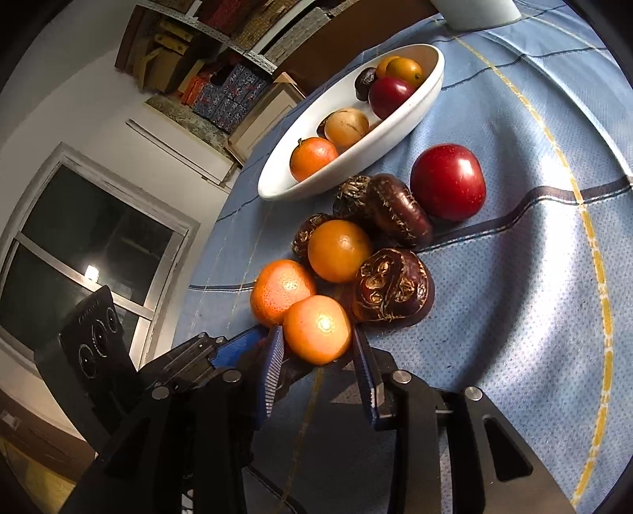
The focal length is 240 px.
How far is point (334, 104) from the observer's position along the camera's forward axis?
29.7 centimetres

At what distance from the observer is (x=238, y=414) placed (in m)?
0.064

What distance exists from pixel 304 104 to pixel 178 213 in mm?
1063

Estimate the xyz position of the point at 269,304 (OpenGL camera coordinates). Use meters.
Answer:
(-0.028, -0.020, -0.136)

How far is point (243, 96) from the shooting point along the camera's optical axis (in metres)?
1.141

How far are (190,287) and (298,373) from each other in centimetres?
41.8

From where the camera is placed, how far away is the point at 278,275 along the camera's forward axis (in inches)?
5.58

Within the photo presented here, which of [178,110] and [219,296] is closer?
[219,296]

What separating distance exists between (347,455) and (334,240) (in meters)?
0.113

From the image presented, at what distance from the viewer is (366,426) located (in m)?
0.097

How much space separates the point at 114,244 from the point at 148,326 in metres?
0.516

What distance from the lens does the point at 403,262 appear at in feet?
0.340

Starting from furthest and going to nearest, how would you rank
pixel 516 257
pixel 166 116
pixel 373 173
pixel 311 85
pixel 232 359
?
pixel 166 116, pixel 311 85, pixel 373 173, pixel 232 359, pixel 516 257

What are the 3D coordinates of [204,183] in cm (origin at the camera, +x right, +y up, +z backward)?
(-70.6, 53.0, -132.4)

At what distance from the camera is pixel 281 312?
5.29 inches

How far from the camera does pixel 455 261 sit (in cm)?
10.3

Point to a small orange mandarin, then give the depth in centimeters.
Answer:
(317, 328), 11.2 centimeters

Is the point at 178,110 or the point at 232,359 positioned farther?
the point at 178,110
